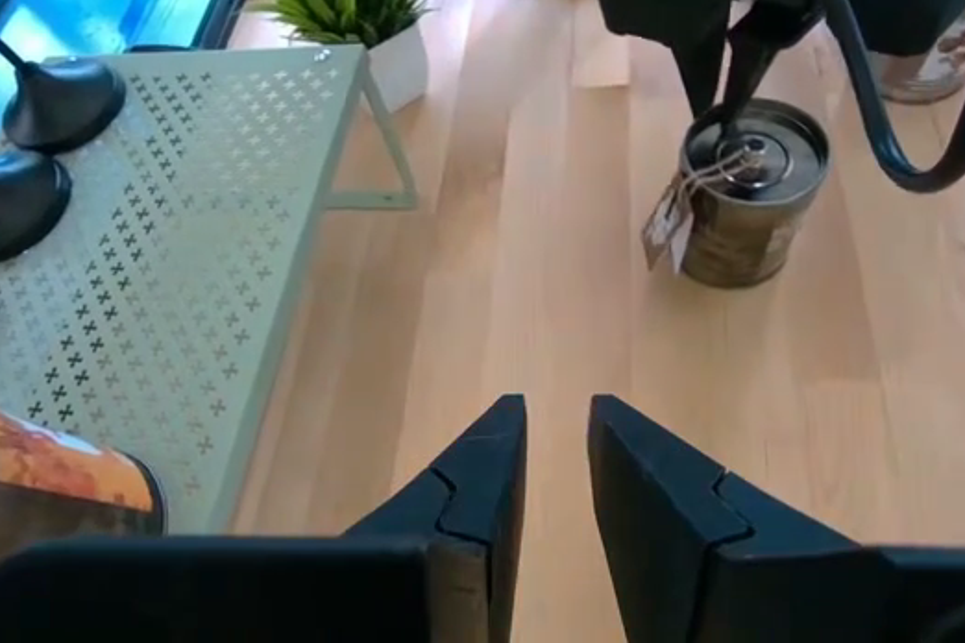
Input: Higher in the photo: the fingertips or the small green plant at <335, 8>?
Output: In the photo, the small green plant at <335, 8> appears higher than the fingertips.
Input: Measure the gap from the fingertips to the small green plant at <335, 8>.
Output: The gap is 39.3 centimeters.
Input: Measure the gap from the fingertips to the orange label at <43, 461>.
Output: The gap is 16.8 centimeters.
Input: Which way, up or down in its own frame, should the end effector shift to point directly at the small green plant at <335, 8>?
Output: Go up.
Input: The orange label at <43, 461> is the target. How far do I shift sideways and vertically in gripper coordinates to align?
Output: You'd move 15.0 centimeters left and 4.8 centimeters down.
